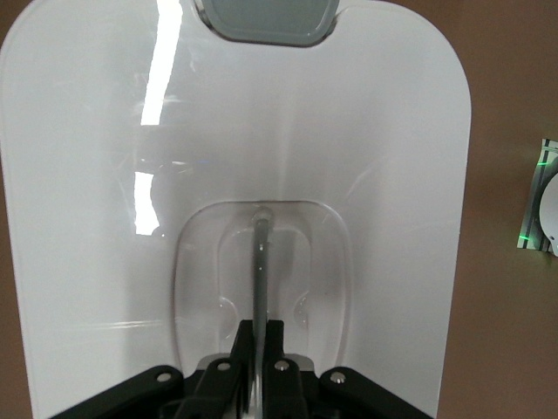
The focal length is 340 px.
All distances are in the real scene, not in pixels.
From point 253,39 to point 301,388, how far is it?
0.180m

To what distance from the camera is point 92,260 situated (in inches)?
7.86

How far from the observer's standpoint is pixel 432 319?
0.801ft

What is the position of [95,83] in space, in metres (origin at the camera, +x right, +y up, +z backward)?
(-0.103, 0.072, -0.185)

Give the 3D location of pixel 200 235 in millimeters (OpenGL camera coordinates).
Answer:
(-50, -14, -211)

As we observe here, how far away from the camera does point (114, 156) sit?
0.641 ft

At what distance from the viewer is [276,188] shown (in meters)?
0.217

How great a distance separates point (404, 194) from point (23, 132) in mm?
224

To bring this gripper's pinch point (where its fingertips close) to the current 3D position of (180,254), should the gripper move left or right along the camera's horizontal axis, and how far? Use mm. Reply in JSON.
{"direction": "left", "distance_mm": 53}

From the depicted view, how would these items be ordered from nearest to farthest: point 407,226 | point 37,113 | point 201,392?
point 201,392, point 37,113, point 407,226

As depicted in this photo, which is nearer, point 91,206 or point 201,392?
point 201,392

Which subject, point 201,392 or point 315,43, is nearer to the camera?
point 201,392

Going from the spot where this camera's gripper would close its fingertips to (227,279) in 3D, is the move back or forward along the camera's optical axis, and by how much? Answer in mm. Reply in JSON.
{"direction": "forward", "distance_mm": 49}

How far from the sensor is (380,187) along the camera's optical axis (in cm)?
22.2

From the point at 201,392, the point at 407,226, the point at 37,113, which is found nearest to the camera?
the point at 201,392

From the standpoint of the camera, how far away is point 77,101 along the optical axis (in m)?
0.184

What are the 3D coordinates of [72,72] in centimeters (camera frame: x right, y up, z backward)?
(-11.2, 7.6, -18.0)

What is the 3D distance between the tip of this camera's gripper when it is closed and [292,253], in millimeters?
70

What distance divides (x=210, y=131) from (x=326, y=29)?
9.1 centimetres

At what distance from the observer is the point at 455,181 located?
0.224 m

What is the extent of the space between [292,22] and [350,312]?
18.9 cm

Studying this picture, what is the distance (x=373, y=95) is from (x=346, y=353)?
17.6 centimetres

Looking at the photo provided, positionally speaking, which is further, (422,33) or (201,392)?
(422,33)

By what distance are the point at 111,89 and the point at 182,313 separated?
0.457 ft

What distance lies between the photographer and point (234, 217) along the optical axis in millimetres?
213

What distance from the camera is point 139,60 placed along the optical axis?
18.7 centimetres

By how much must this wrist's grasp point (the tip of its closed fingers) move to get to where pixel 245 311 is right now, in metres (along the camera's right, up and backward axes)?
(-0.013, 0.000, -0.050)
